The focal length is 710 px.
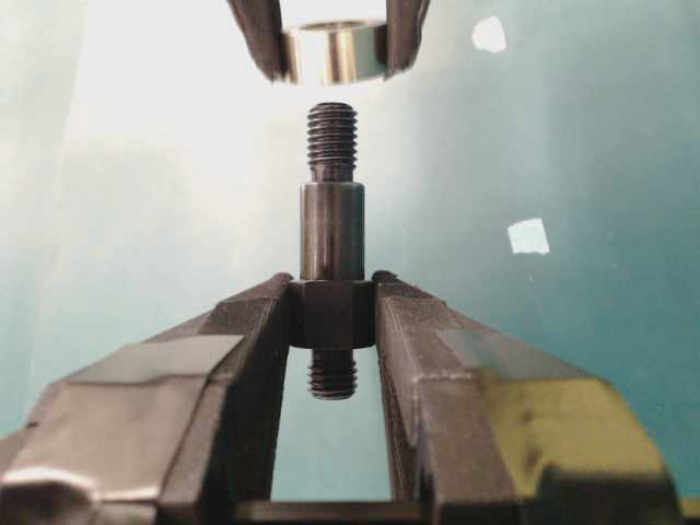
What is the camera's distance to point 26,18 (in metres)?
0.337

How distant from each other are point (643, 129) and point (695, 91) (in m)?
0.024

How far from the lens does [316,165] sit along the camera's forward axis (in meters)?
0.160

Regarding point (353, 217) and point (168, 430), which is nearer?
point (168, 430)

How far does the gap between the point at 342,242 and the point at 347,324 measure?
0.018m

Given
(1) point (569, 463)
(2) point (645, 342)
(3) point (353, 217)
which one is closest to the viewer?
(1) point (569, 463)

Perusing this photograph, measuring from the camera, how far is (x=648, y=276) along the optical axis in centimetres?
22.5

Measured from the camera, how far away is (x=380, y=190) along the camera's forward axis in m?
0.258

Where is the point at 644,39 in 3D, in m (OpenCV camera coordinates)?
(0.110, -0.086, 0.261)

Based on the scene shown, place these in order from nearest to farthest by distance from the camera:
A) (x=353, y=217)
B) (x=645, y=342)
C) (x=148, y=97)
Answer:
(x=353, y=217)
(x=645, y=342)
(x=148, y=97)

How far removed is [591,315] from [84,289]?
0.180 m

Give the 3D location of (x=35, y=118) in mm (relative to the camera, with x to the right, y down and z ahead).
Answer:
(-135, -67, 308)

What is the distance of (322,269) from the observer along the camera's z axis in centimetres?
15.8

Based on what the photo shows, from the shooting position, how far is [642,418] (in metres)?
0.208

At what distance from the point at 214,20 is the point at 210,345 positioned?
0.811 ft

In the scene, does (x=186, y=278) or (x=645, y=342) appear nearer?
(x=645, y=342)

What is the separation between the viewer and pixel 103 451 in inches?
2.69

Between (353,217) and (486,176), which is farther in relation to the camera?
(486,176)

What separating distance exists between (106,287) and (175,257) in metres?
0.028

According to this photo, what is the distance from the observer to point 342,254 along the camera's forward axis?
158 millimetres

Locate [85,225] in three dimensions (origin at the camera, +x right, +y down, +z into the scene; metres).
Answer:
(-0.102, -0.018, 0.279)

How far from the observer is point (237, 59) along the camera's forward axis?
0.979 ft

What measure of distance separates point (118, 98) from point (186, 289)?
0.100 metres
